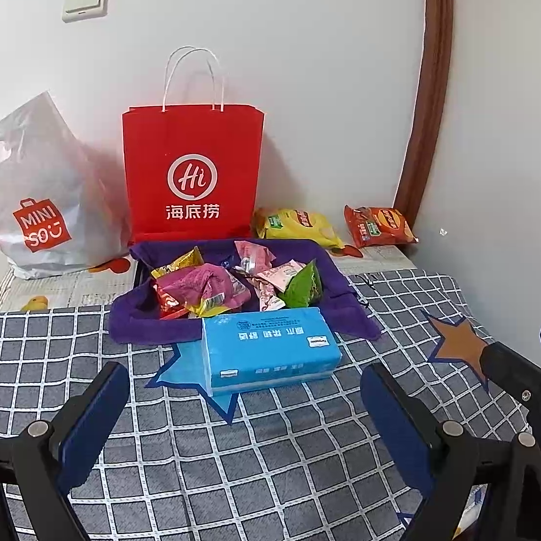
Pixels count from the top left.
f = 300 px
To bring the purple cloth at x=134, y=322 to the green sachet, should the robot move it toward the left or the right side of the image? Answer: right
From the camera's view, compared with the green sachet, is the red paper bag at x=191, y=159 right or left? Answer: left
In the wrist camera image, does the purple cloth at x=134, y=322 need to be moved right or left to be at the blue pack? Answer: right
